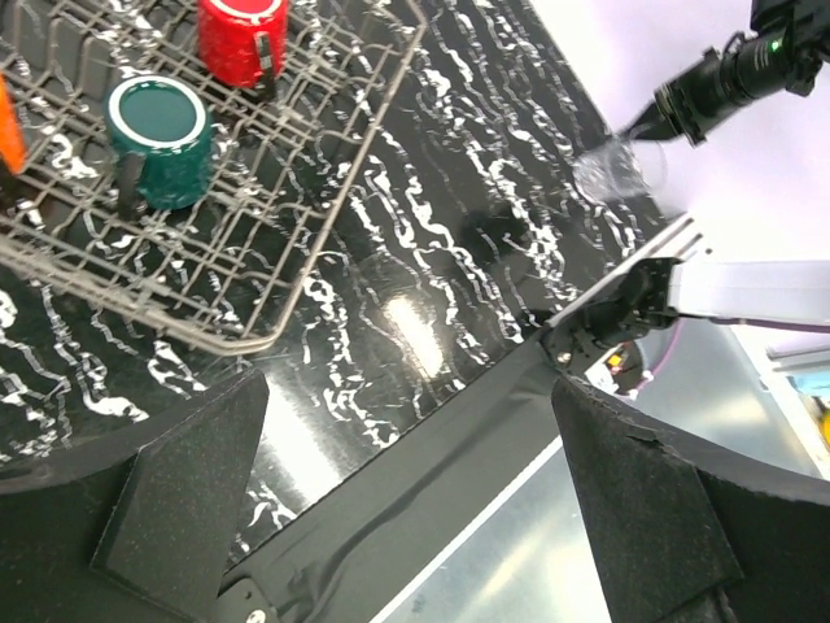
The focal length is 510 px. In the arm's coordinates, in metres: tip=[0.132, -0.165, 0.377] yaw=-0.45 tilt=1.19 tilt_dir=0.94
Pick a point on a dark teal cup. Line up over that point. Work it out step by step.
Dark teal cup: pixel (157, 117)
Going straight down, the gripper lands at: (250, 434)
Error right in the image ≈ -0.111 m
Error up in the image ≈ 0.246 m
Image right, in the arm's axes = (cos(yaw), sin(yaw)) = (cos(-0.45), sin(-0.45)) = (0.900, -0.435)
Image up, in the arm's axes = (-sin(yaw), cos(yaw)) = (0.435, 0.900)
Move = error right · image right + error up · image up = -0.111 · (0.900, -0.435) + 0.246 · (0.435, 0.900) = (0.007, 0.270) m
Goal = tip + move = (0.132, -0.165) + (0.007, 0.270) = (0.139, 0.105) m
Distance to move = √(0.007² + 0.270²) = 0.270 m
Lined up to begin with (within 0.02 m)? 0.270 ≥ 0.02, so no
